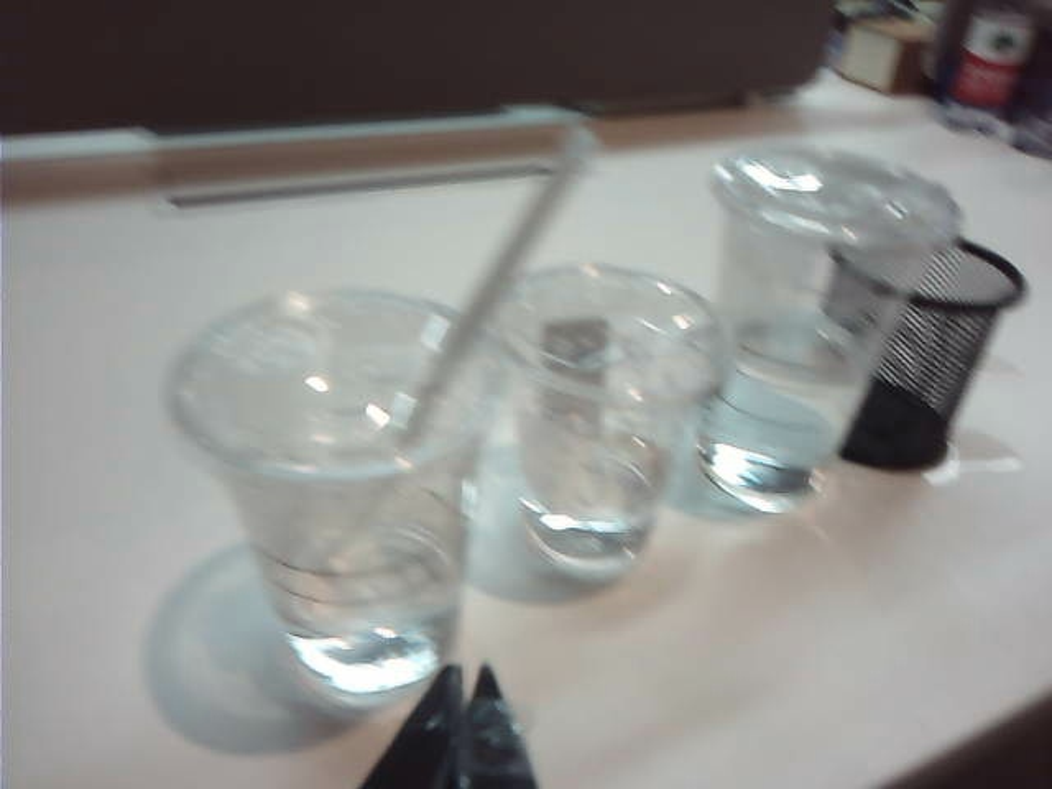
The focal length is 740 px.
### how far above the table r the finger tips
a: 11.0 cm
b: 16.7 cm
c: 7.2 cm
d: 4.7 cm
b

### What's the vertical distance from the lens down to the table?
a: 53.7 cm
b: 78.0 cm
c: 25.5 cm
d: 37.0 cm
c

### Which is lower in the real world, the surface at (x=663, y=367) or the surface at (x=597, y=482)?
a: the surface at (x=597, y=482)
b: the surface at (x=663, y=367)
a

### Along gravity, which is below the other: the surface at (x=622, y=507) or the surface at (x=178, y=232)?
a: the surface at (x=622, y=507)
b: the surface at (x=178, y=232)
b

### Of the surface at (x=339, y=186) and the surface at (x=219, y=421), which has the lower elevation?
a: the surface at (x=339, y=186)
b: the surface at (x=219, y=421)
a

